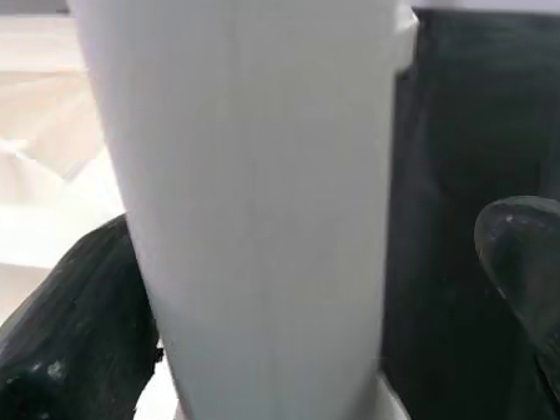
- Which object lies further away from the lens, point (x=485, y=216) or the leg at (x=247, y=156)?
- Point (x=485, y=216).
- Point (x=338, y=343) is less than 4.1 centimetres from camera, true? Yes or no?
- No.
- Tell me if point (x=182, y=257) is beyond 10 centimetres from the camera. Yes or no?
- No.
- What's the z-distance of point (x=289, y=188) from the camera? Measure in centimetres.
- 5.5 centimetres.
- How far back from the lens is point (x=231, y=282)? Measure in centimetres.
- 6.1 centimetres.
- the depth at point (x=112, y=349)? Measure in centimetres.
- 6.9 centimetres.
